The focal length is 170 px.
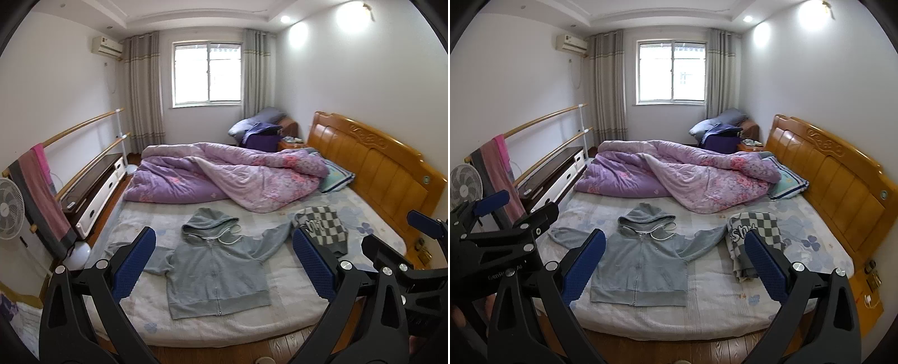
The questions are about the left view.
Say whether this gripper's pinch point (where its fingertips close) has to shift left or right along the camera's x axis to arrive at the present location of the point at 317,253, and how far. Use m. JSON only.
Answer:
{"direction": "right", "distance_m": 0.057}

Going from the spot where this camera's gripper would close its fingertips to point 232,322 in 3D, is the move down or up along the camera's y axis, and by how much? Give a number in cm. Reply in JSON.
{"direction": "down", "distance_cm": 53.7}

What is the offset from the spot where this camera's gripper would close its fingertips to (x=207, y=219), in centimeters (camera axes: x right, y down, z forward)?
(-10.0, 21.8, 92.8)

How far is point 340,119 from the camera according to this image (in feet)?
4.794

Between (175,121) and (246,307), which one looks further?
(175,121)

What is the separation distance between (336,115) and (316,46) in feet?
3.743

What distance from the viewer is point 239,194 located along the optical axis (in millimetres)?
1211

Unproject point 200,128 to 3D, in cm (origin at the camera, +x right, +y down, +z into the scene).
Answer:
(-45.9, -105.0, 340.6)

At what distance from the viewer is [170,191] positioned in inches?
47.17

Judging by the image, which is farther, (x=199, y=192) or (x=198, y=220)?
(x=199, y=192)

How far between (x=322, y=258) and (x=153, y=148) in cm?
179.4

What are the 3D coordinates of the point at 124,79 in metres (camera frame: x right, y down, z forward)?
(-1.990, -2.026, 2.584)

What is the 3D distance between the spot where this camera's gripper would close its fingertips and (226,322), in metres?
0.658

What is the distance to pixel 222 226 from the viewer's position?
1.006m

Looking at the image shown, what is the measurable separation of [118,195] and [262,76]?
339.5 centimetres

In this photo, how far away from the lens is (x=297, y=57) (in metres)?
2.123

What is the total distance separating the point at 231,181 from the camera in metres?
1.238

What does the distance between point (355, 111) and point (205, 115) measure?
2758 millimetres

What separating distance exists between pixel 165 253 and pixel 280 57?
3740mm

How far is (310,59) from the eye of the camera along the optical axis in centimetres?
181.7

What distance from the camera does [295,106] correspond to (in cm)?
258.8

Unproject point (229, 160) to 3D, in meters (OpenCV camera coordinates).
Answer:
(0.060, -0.181, 1.619)

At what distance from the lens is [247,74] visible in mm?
2943

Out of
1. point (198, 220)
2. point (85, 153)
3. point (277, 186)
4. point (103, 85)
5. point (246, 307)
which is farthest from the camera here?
point (103, 85)

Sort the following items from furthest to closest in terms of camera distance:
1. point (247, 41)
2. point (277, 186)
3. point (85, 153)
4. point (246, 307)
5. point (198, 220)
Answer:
point (247, 41) > point (85, 153) > point (277, 186) > point (198, 220) > point (246, 307)

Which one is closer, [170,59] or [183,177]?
[183,177]

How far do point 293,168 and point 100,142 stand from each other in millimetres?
2717
